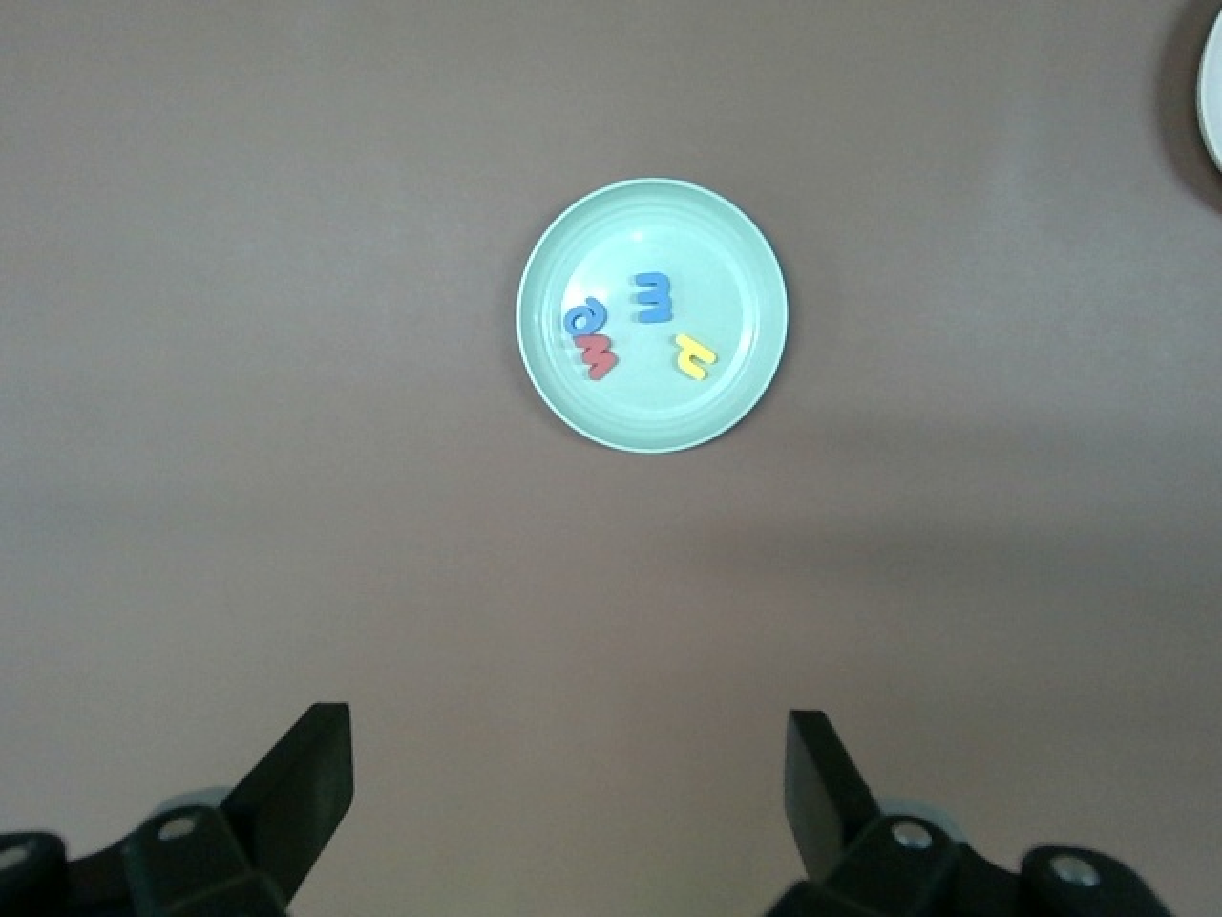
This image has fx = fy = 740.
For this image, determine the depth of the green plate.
0.557 metres.
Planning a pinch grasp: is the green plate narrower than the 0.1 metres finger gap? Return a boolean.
False
